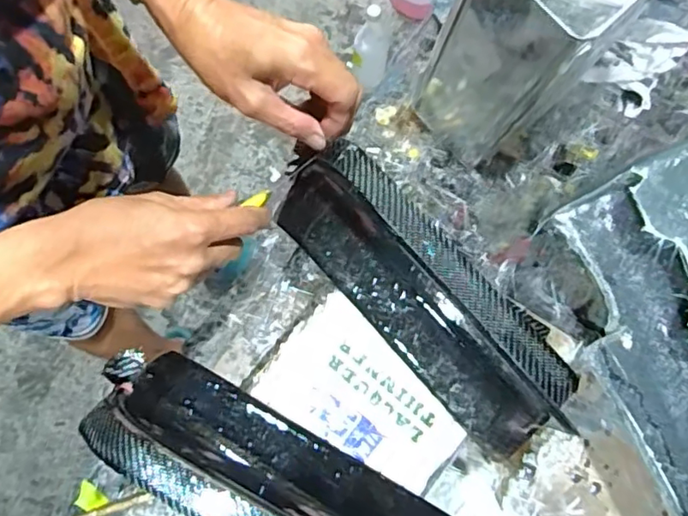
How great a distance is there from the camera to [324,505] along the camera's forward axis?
1.340 feet

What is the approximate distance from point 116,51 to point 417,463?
0.480m

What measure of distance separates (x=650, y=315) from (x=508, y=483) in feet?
0.644

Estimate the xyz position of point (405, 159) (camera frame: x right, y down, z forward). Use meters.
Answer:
(0.065, -0.104, 0.608)

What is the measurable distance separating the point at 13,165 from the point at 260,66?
0.192m

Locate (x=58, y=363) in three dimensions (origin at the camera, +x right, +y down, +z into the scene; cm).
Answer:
(-61.4, 22.8, 123.1)

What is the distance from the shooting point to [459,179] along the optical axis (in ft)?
1.989

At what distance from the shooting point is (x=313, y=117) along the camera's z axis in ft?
1.269

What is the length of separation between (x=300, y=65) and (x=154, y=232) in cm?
13.8

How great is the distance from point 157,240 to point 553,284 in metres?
0.402

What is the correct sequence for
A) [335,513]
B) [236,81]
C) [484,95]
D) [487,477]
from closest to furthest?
1. [236,81]
2. [335,513]
3. [487,477]
4. [484,95]

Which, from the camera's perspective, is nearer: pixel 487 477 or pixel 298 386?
pixel 298 386

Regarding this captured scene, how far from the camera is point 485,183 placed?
23.77 inches

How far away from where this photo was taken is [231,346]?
0.542 meters

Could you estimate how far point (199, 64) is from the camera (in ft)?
1.181

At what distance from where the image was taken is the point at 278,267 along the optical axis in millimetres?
562

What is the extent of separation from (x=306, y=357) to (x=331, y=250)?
0.085 metres

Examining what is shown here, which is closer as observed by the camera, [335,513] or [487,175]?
[335,513]

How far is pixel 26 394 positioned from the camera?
1212 millimetres

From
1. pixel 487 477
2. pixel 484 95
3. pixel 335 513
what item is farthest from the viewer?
pixel 484 95

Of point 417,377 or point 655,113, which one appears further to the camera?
point 655,113

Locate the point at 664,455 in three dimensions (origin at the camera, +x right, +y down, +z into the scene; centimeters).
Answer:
(23.6, 14.6, 43.0)

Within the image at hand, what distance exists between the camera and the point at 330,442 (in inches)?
16.65
